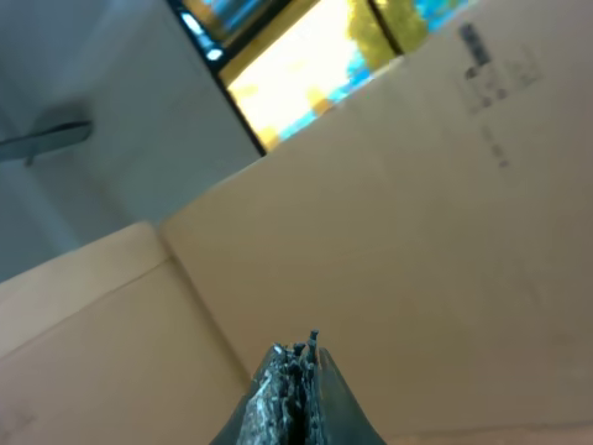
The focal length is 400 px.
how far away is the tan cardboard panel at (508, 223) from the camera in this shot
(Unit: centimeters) Estimated at 67.1 cm.
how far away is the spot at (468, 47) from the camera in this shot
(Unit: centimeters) Estimated at 58.5 cm.
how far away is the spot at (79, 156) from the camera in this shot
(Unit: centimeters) Estimated at 382.1 cm.
